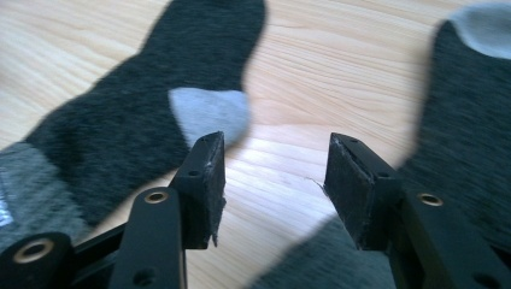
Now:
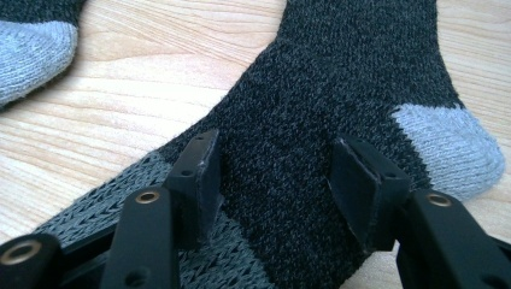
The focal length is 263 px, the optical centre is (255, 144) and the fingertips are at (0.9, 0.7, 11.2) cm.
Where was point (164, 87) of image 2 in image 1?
[321, 154]
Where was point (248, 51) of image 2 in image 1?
[388, 129]
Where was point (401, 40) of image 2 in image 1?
out of view
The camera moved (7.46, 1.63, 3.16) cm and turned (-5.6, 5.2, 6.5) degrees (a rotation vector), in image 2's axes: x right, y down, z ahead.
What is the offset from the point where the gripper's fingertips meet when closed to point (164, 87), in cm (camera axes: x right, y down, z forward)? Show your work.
Same point in image 1: (321, 154)
Lens distortion: small
Corrected for the turn = (321, 154) rotated by (5.6, -5.2, -6.5) degrees = (296, 122)
Shift in x = 296 - 164 = 132 px
Pixels from centre = 296 - 255 = 41 px
Depth = (focal length * move right - pixels from centre * move ahead) / shift = (263 * 7.46 - 41 * 3.16) / 132 = (1961.98 - 129.56) / 132 = 1832.42 / 132 = 13.9 cm
Right of the camera = (x - centre x) * depth / focal length = (164 - 255) * 13.9 / 263 = -4.8 cm
Down from the camera = (y - centre y) * depth / focal length = (87 - 144) * 13.9 / 263 = -3.0 cm
From the fingertips = (right, down, depth) - fingertips = (-4.8, -3.0, 13.9) - (0.9, 0.7, 11.2) = (-5.7, -3.7, 2.7) cm
Would the fingertips close on that exact spot? no
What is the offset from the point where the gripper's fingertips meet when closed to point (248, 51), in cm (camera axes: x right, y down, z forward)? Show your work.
Same point in image 1: (388, 129)
Lens distortion: small
Corrected for the turn = (388, 129) rotated by (5.6, -5.2, -6.5) degrees = (357, 91)
Shift in x = 357 - 248 = 109 px
Pixels from centre = 357 - 255 = 102 px
Depth = (focal length * move right - pixels from centre * move ahead) / shift = (263 * 7.46 - 102 * 3.16) / 109 = (1961.98 - 322.32) / 109 = 1639.66 / 109 = 15.0 cm
Right of the camera = (x - centre x) * depth / focal length = (248 - 255) * 15.0 / 263 = -0.4 cm
Down from the camera = (y - centre y) * depth / focal length = (51 - 144) * 15.0 / 263 = -5.3 cm
From the fingertips = (right, down, depth) - fingertips = (-0.4, -5.3, 15.0) - (0.9, 0.7, 11.2) = (-1.3, -6.0, 3.8) cm
Would the fingertips close on that exact spot? no
